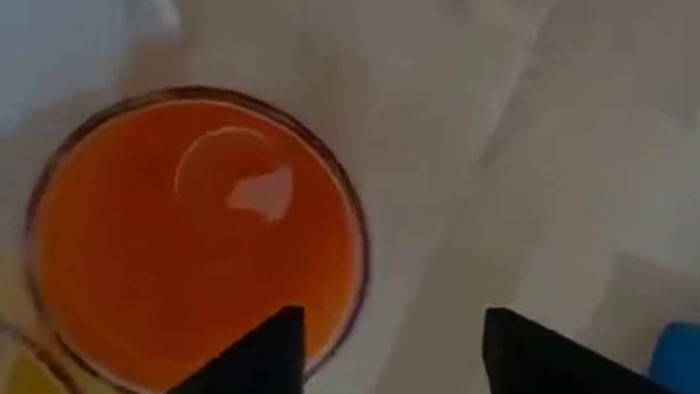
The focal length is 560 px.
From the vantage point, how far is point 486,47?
23.6 centimetres

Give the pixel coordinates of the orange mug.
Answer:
(194, 243)

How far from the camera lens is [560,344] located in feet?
0.278

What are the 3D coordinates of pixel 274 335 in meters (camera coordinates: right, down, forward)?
(-0.012, 0.022, 0.087)

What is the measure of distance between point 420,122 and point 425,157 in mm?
15

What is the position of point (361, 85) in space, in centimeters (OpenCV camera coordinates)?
(0.5, -4.5, 23.5)

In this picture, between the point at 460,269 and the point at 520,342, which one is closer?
the point at 520,342

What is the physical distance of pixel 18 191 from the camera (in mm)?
231

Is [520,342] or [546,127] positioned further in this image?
[546,127]

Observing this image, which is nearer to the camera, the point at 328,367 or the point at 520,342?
the point at 520,342

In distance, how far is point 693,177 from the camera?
0.841ft

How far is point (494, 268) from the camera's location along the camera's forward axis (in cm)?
25.8

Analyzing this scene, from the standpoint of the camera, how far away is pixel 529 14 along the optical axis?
0.234 m

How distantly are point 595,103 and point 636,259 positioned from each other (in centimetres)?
7.7

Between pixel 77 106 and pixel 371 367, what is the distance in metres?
0.173

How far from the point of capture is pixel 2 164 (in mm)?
229

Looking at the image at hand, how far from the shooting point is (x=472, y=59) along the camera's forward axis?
0.236 m

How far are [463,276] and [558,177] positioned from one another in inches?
2.40
